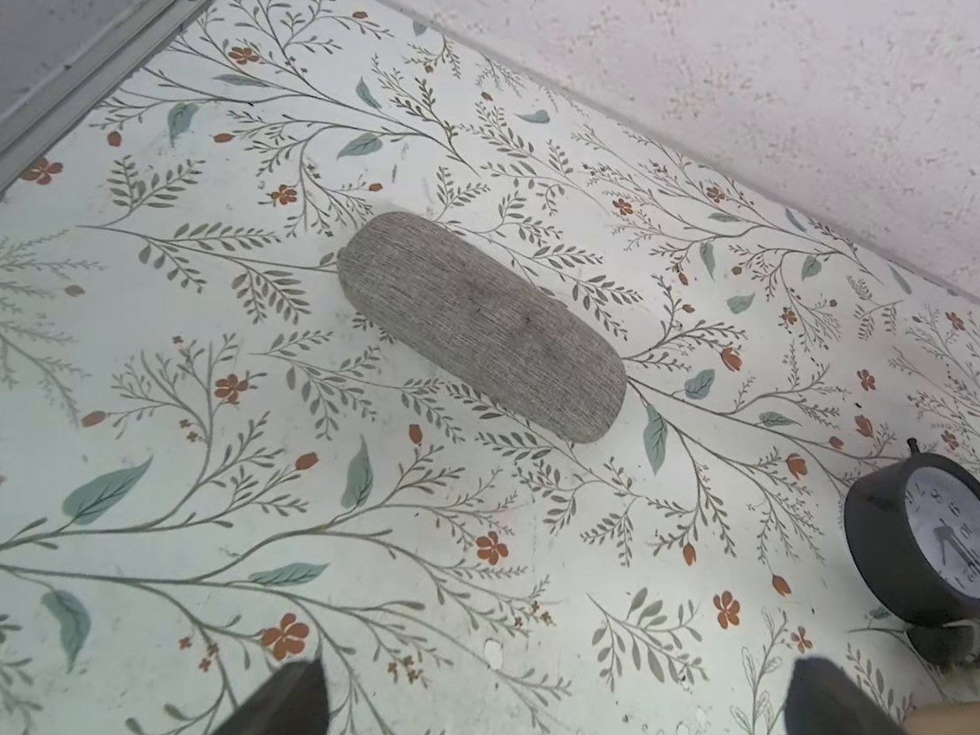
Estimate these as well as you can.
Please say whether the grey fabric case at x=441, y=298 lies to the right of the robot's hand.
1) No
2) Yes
1
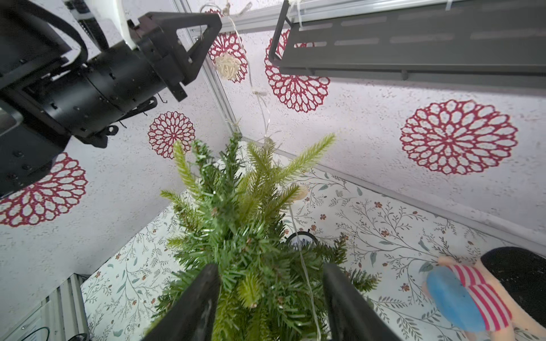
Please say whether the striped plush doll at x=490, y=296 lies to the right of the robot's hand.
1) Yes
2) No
1
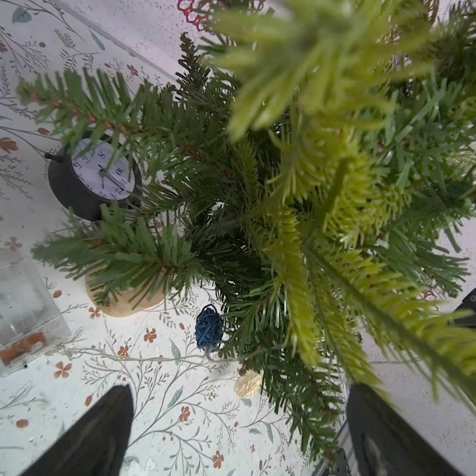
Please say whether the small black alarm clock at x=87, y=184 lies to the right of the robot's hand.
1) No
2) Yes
1
